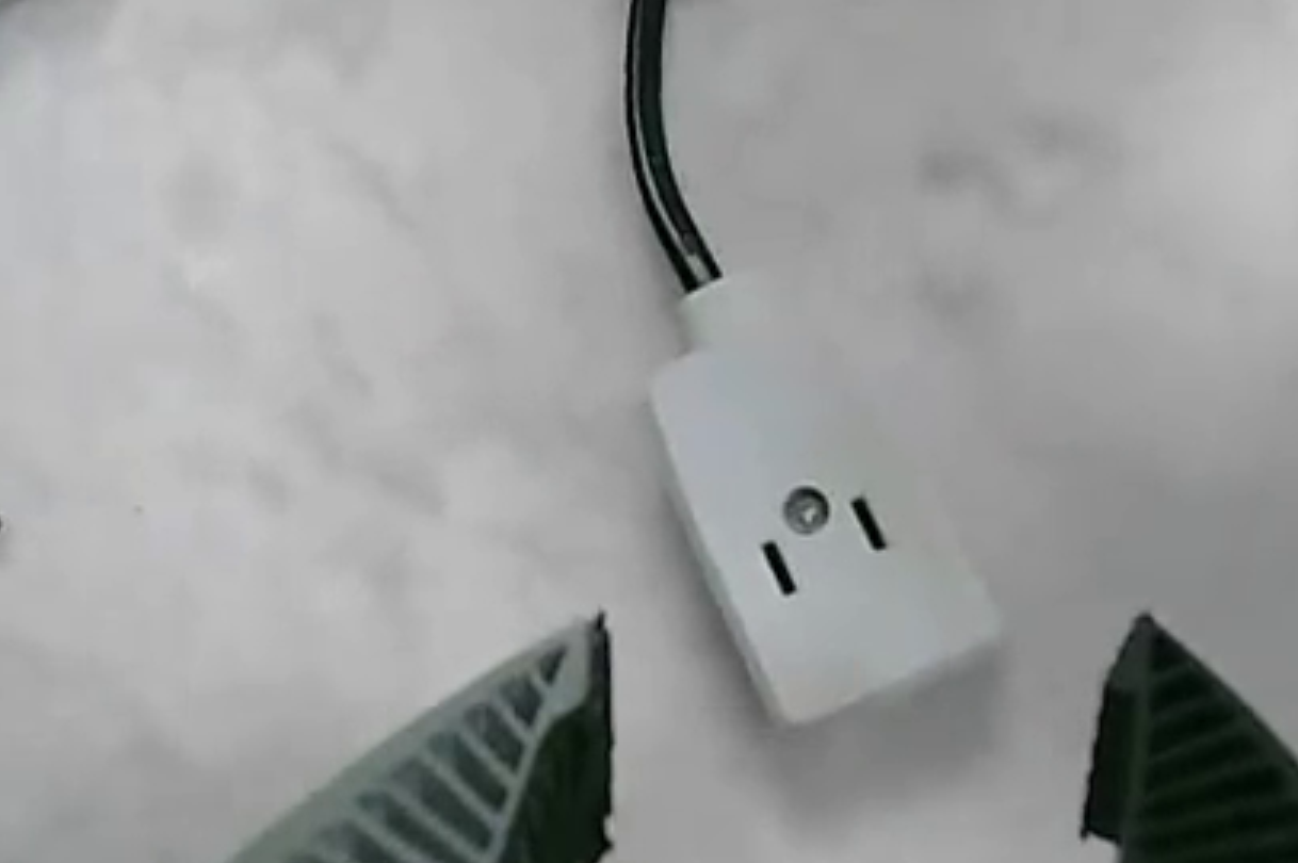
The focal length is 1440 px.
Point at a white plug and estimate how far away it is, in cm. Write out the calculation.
Pixel: (855, 599)
Endpoints: (699, 292), (897, 689)
Size in pixels = √((897 − 699)² + (689 − 292)²) = 444 px
Actual size ≈ 5.9 cm
Depth = focal length × actual size / size in pixels = 1440 × 5.9 / 444 = 19.1 cm
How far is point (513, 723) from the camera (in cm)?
11.1
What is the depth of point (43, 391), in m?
0.217
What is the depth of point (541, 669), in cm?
12.0
